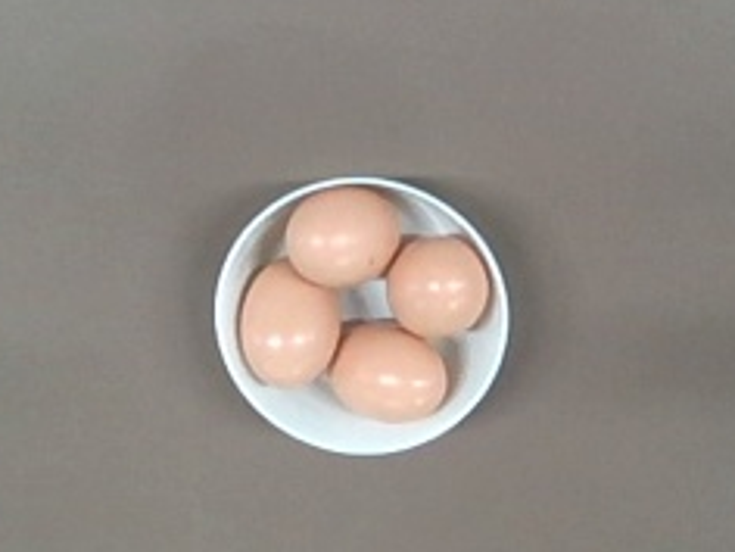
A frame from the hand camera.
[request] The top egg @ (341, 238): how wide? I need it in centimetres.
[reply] 4.5 centimeters
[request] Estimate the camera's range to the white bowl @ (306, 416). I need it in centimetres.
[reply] 51.0 centimeters
